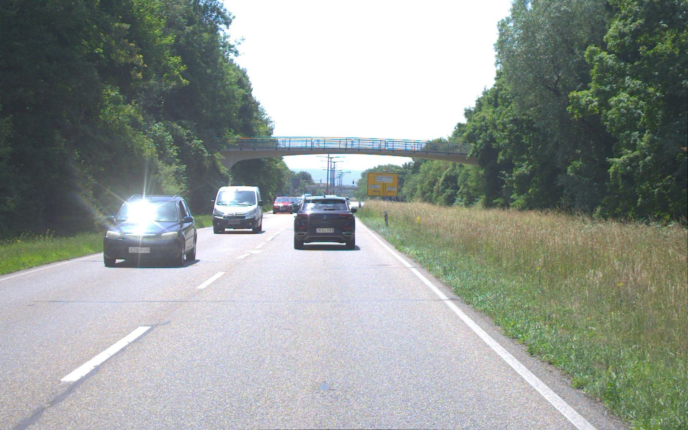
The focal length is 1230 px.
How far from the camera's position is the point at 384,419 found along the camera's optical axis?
842 centimetres

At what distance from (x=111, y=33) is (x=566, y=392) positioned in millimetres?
40111

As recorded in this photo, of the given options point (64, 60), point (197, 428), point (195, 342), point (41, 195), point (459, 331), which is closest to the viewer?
point (197, 428)

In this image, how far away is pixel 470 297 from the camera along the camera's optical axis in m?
18.2

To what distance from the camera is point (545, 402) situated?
919 centimetres

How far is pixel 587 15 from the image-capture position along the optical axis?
6779 cm

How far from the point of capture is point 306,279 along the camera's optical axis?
22262 mm

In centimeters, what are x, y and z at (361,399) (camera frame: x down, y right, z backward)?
(139, 15, -915)

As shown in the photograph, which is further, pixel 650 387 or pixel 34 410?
pixel 650 387

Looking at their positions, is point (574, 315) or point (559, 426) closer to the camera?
point (559, 426)

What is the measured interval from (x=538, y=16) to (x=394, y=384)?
55452 mm

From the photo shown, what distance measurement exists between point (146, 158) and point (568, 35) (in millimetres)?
22756

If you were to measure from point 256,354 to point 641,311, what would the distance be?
17.0ft

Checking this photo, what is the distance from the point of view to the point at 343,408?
9003mm

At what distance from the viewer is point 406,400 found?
917 cm

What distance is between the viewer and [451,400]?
9.23m

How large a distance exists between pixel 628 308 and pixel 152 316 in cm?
587

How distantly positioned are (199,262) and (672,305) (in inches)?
578

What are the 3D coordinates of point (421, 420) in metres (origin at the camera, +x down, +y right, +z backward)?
(1.44, 0.55, -8.49)

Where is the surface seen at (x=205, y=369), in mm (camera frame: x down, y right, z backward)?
(1395, -1206, -10852)

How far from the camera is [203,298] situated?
18.0m

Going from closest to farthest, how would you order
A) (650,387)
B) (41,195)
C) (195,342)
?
(650,387) < (195,342) < (41,195)
